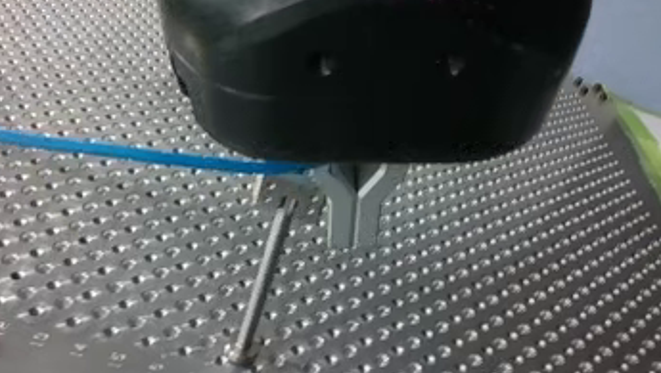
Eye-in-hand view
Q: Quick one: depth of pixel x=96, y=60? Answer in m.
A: The distance between the lens and pixel x=96, y=60 is 0.526 meters.
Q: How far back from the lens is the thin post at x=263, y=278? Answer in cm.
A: The z-distance from the camera to the thin post at x=263, y=278 is 28.5 centimeters.
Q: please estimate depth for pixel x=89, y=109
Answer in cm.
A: Measured from the camera, pixel x=89, y=109 is 46.1 centimeters away.
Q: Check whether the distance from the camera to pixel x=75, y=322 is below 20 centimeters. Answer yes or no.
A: no
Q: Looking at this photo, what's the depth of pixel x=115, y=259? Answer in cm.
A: Pixel x=115, y=259 appears at a camera distance of 34.6 centimeters.
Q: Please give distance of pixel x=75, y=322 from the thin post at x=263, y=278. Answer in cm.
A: In the real scene, pixel x=75, y=322 and the thin post at x=263, y=278 are separated by 10.9 centimeters, point to point.
